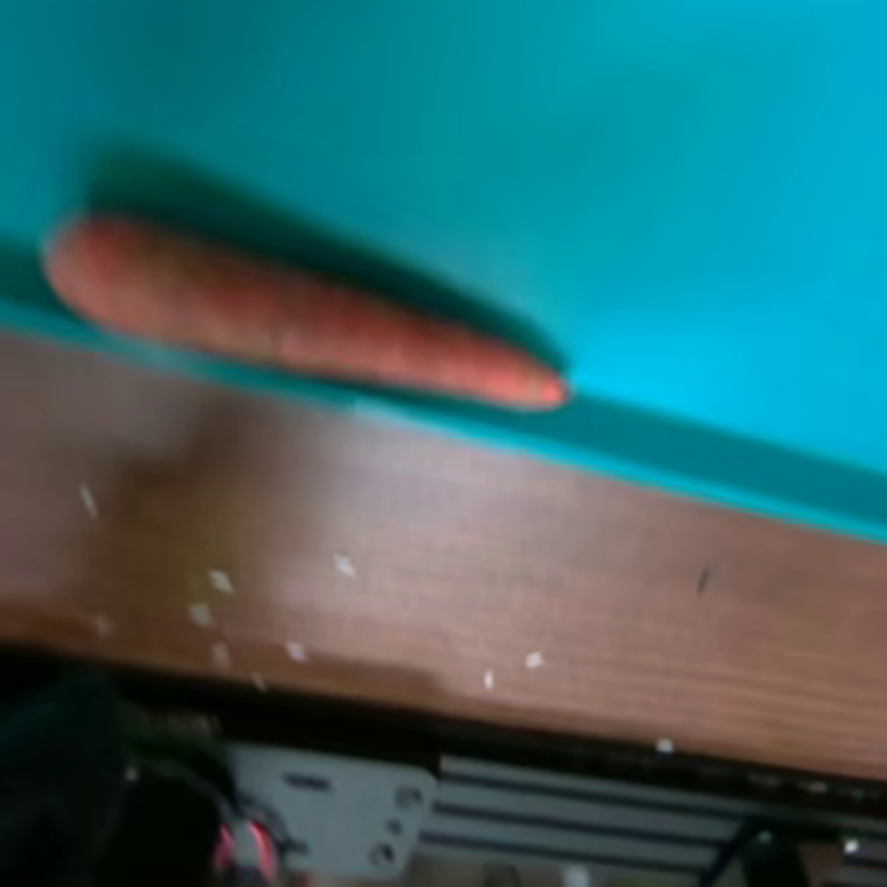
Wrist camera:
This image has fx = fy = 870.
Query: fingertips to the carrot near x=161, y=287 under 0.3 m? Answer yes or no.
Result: yes
